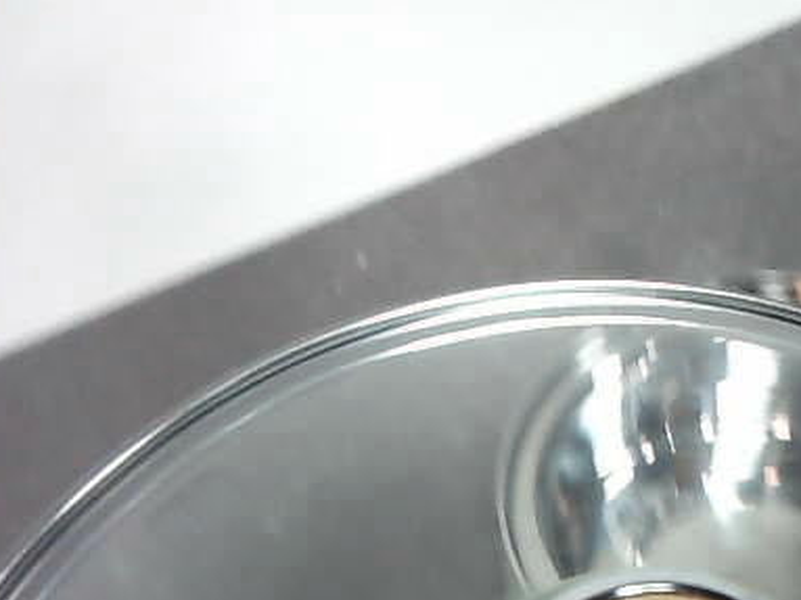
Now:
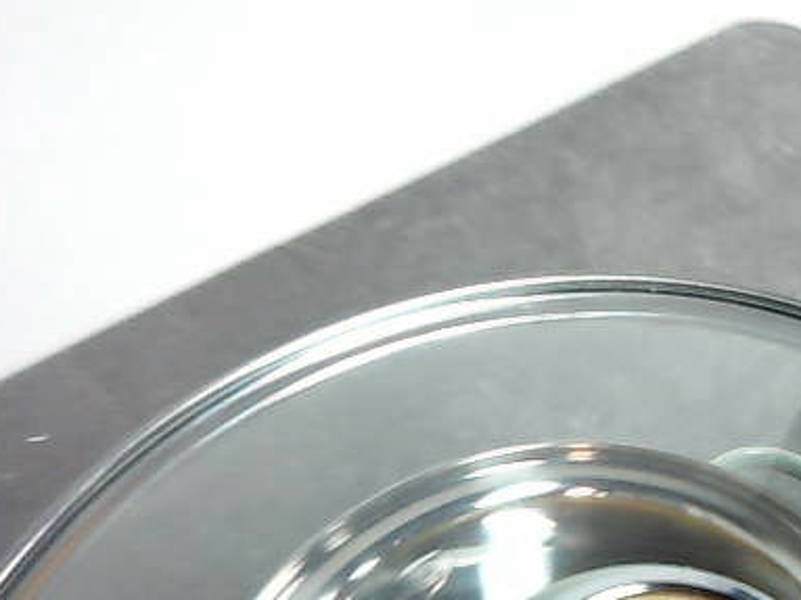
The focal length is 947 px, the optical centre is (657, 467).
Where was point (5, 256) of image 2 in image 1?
[352, 114]
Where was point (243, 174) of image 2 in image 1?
[532, 62]
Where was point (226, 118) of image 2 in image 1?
[526, 11]
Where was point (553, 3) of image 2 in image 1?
out of view
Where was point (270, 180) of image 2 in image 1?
[552, 69]
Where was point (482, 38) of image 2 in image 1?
out of view
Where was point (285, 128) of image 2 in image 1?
[569, 23]
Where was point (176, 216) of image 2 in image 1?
[477, 94]
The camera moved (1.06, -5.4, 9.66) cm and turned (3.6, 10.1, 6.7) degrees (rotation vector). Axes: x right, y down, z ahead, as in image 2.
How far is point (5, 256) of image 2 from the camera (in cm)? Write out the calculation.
In image 1: (352, 114)
Lens distortion: small
Without the rotation = (352, 114) rotated by (-3.6, -10.1, -6.7) degrees = (124, 205)
Disparity in x = 124 - 5 = 119 px
Pixels from centre = 124 - 657 = -533 px
Depth = (focal length × move right - pixels from centre × move ahead) / disparity = (947 × 1.06 - (-533) × 9.66) / 119 = (1003.82 - (-5148.78)) / 119 = 6152.6 / 119 = 51.7 cm
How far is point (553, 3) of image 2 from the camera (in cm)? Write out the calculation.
In image 1: out of view, so can't triangulate
Estimated depth ≈ 73.6 cm
